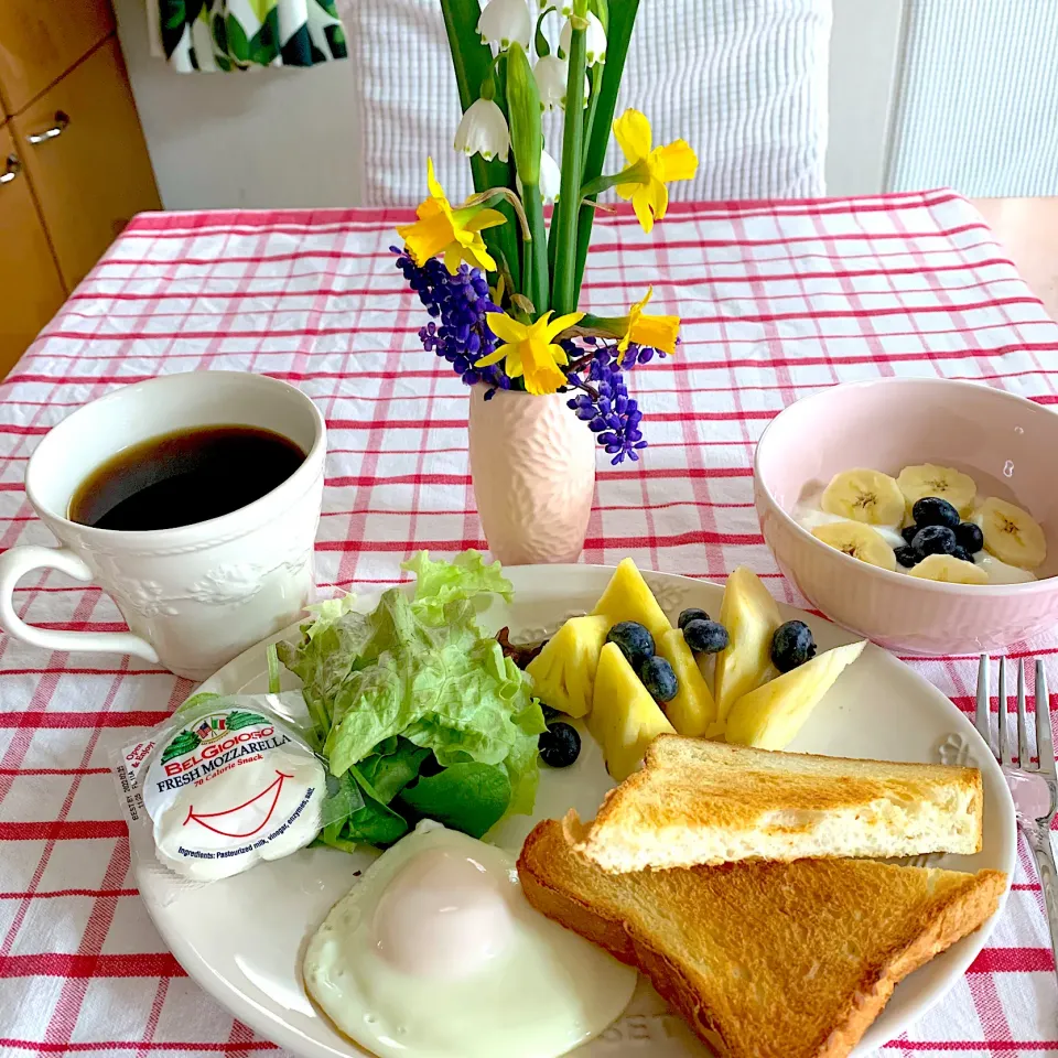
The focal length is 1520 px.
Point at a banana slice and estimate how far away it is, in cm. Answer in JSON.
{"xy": [938, 486], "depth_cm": 56.9}
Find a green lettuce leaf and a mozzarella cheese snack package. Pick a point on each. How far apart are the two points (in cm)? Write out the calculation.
Green lettuce leaf: pixel (420, 705), depth ≈ 45.4 cm
Mozzarella cheese snack package: pixel (222, 785), depth ≈ 43.7 cm
Difference in the image plane ≈ 6.0 cm
Depth difference = 45.4 − 43.7 = 1.7 cm
Straight-line distance = √(difference in the image plane² + depth difference²) = √(6.0² + 1.7²) = 6.2 cm
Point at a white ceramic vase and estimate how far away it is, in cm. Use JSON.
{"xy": [531, 476], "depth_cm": 52.9}
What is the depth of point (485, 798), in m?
0.45
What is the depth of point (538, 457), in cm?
52.5
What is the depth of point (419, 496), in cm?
62.2
